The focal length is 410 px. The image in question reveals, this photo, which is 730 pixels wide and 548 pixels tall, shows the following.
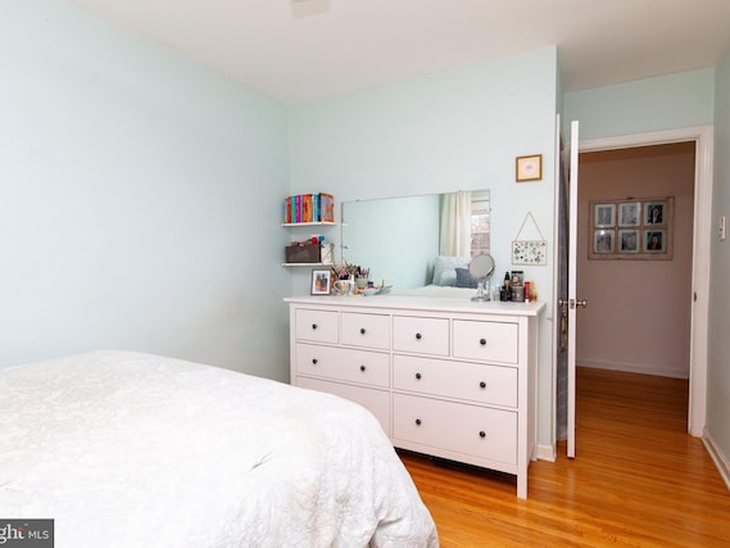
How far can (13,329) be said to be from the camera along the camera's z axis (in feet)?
5.74

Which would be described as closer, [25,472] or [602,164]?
[25,472]

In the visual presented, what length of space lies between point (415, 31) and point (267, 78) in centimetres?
110

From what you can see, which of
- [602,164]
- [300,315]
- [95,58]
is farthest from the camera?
[602,164]

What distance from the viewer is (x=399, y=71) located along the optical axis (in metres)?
2.64

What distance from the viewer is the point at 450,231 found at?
2.62 m

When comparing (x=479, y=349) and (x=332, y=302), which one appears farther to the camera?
(x=332, y=302)

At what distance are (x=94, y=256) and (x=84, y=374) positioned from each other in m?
0.81

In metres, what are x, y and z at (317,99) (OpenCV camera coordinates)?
(-0.36, -1.32, 3.09)

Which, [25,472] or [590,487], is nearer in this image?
[25,472]

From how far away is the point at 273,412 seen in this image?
1.07 metres

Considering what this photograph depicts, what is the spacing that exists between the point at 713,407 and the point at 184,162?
11.6 ft

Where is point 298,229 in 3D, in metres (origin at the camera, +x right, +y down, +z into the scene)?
(-0.53, -0.36, 3.26)

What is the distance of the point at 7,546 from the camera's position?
2.07 ft

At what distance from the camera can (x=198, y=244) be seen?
2.54m

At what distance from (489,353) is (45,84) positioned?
2.38m

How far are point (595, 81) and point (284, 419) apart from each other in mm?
2995

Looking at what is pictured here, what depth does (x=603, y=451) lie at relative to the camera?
2.47 meters

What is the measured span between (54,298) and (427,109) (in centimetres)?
232

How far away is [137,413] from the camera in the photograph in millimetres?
1052

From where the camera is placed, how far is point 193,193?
2504 mm

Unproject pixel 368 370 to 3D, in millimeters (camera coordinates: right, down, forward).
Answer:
(24, 560, 2377)

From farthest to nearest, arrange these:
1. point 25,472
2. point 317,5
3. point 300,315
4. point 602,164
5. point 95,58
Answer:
point 602,164 > point 300,315 > point 95,58 > point 317,5 > point 25,472
